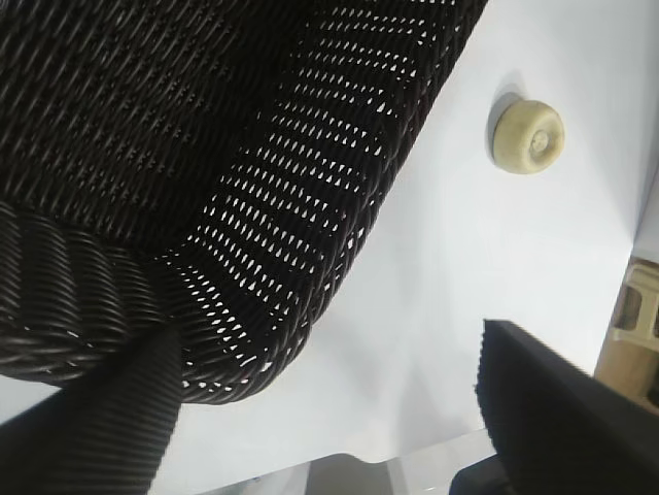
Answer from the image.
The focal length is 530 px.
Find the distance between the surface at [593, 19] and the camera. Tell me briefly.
The depth is 52.4 cm.
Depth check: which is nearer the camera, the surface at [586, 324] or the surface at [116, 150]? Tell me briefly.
The surface at [116, 150], it seems.
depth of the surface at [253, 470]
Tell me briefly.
Maybe 42.1 cm.
